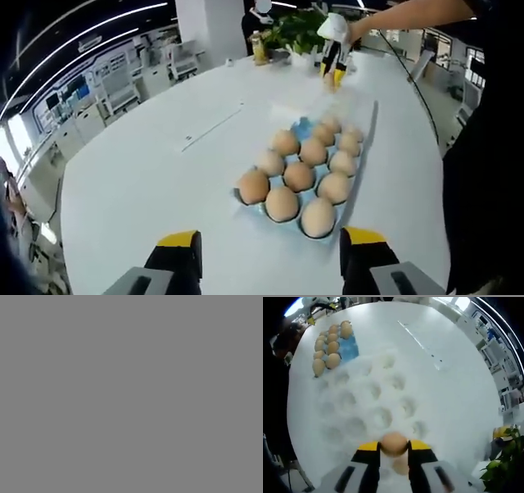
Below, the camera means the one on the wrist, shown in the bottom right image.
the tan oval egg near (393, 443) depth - 9cm
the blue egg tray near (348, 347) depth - 19cm
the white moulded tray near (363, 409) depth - 15cm
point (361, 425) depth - 15cm
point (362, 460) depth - 6cm
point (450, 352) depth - 28cm
